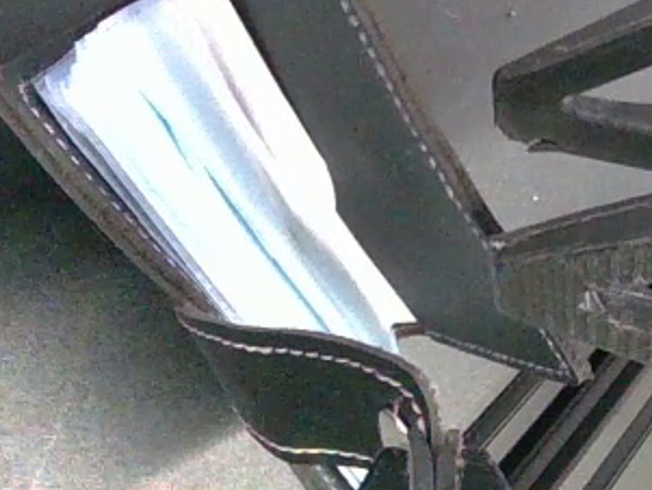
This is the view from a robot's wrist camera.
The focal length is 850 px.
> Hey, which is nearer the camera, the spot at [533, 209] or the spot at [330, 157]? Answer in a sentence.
That would be the spot at [330, 157].
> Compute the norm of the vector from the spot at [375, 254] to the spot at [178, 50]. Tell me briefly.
5.2cm
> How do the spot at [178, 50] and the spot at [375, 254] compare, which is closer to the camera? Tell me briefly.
The spot at [178, 50], I think.
